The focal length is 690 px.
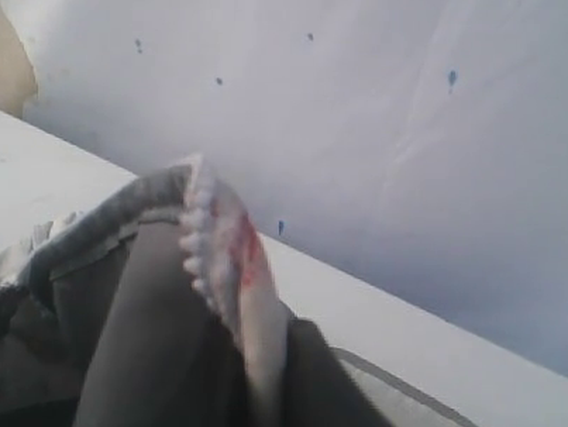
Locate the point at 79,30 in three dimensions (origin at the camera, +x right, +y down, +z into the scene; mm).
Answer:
(-170, -153, 571)

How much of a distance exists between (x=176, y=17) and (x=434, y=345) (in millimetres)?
308

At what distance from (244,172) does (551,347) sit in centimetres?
27.9

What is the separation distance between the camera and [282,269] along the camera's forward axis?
1.746ft

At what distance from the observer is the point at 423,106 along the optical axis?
48.0 cm

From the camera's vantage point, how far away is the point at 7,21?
597mm

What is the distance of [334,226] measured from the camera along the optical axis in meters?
0.578

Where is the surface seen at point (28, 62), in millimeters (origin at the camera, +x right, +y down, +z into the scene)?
(-230, -136, 615)

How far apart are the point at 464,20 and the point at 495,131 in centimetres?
8.0

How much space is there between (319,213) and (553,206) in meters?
0.178

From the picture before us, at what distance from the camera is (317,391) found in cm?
9.2

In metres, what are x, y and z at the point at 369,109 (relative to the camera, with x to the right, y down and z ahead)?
(0.061, -0.075, 0.499)

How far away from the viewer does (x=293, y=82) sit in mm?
513

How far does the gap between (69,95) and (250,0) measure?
0.219m

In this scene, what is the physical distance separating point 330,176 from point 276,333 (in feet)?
1.455

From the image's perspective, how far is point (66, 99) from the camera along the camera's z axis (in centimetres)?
62.3

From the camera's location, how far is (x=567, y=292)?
52.3cm

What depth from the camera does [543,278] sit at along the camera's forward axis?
20.63 inches
